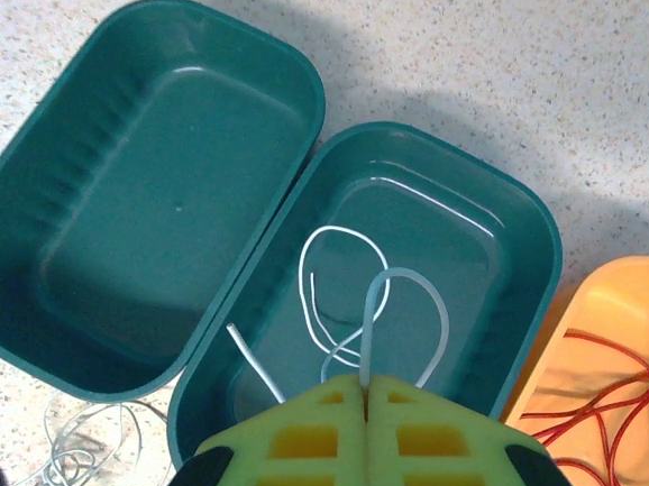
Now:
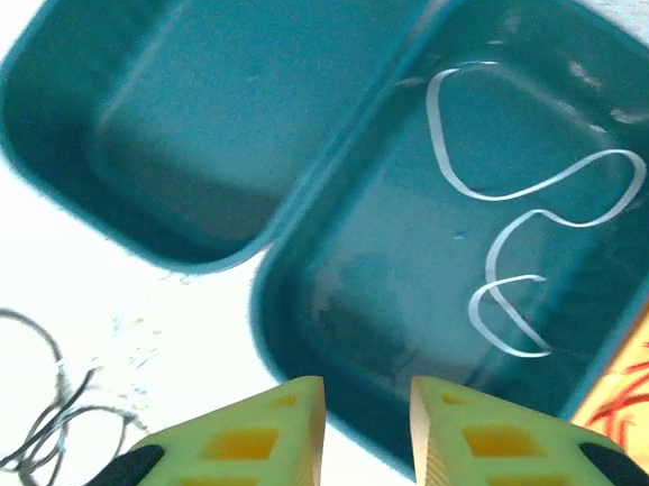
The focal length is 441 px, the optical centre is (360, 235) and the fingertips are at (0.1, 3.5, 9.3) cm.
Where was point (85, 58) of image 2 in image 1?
[28, 209]
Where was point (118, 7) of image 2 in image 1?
[57, 162]
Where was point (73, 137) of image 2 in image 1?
[17, 279]
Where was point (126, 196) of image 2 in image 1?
[71, 326]
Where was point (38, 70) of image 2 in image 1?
out of view
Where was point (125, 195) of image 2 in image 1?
[70, 325]
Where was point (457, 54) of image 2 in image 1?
[349, 175]
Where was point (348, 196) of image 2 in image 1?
[266, 305]
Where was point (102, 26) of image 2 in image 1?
[41, 183]
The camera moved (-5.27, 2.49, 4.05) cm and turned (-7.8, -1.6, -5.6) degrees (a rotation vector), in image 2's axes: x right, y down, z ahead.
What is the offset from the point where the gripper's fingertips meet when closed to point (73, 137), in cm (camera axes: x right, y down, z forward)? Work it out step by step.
Match in image 1: (17, 279)
Lens distortion: small
Without the rotation = (17, 279) rotated by (7.8, 1.6, 5.6) degrees = (36, 186)
Shift in y = 186 − 137 = 49 px
Pixels from centre = 186 − 235 = -49 px
Depth = (focal length × move down − pixels from centre × move ahead) ÷ shift = (441 × 2.49 − (-49) × 4.05) ÷ 49 = (1098.09 − (-198.45)) ÷ 49 = 1296.54 ÷ 49 = 26.5 cm
Right of the camera ≈ -17.5 cm
Down from the camera ≈ -6.0 cm
From the fingertips = (right, down, depth) − fingertips = (-17.5, -6.0, 26.5) − (0.1, 3.5, 9.3) = (-17.6, -9.5, 17.2) cm
Between the fingers? no
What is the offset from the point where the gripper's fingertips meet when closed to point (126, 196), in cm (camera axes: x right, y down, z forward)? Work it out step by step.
Match in image 1: (71, 326)
Lens distortion: small
Without the rotation = (71, 326) rotated by (7.8, 1.6, 5.6) degrees = (88, 237)
Shift in y = 237 − 196 = 41 px
Pixels from centre = 237 − 235 = 2 px
Depth = (focal length × move down − pixels from centre × move ahead) ÷ shift = (441 × 2.49 − 2 × 4.05) ÷ 41 = (1098.09 − 8.1) ÷ 41 = 1089.99 ÷ 41 = 26.6 cm
Right of the camera ≈ -14.3 cm
Down from the camera ≈ -2.4 cm
From the fingertips = (right, down, depth) − fingertips = (-14.3, -2.4, 26.6) − (0.1, 3.5, 9.3) = (-14.4, -5.9, 17.3) cm
Between the fingers? no
